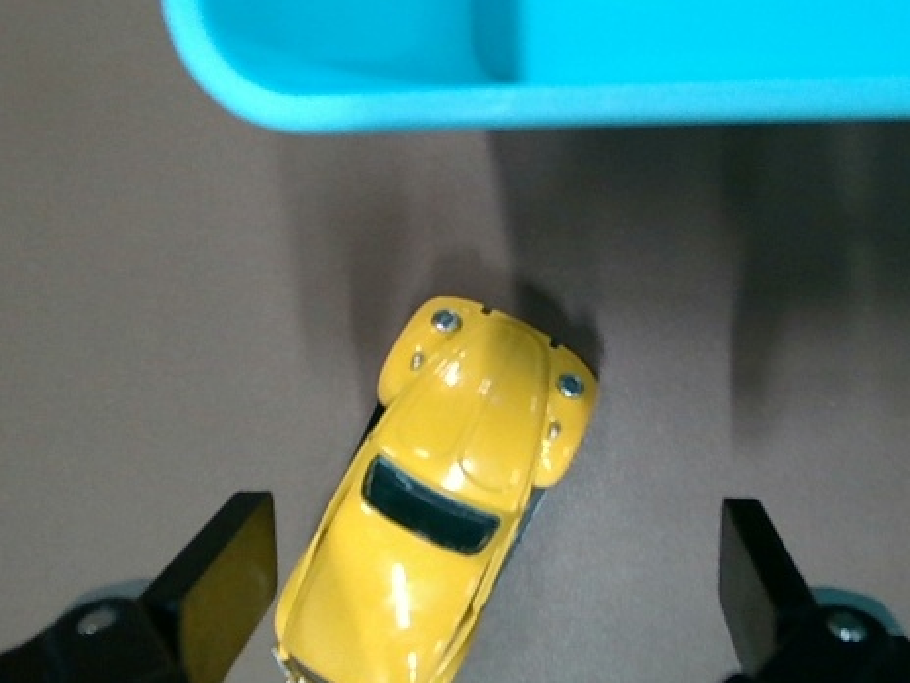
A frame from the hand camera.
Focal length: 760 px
I need to move sideways to line up with the car at pixel column 442, row 525, and the move is 0.5 inches to the left.
In camera coordinates, the car at pixel column 442, row 525 has a depth of 6.3 inches.
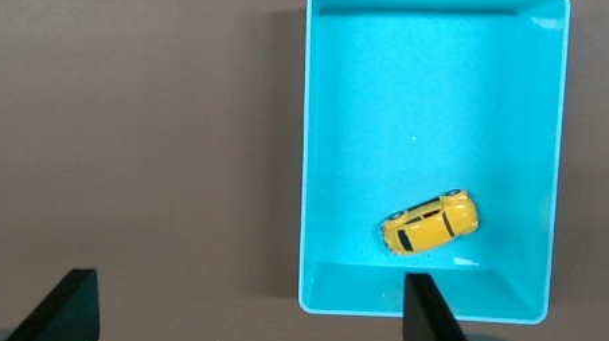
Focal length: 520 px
I need to move sideways to line up with the bin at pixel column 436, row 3, and the move is 6.6 inches to the right.
In camera coordinates, the car has a depth of 22.2 inches.
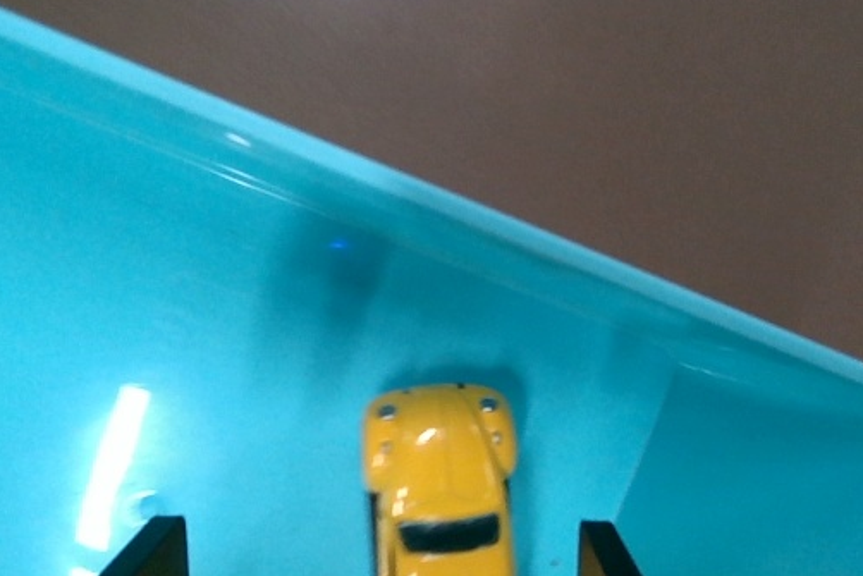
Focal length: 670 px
I need to move sideways to line up with the yellow beetle car, and the move is 0.5 inches to the right.
In camera coordinates, the yellow beetle car has a depth of 8.0 inches.
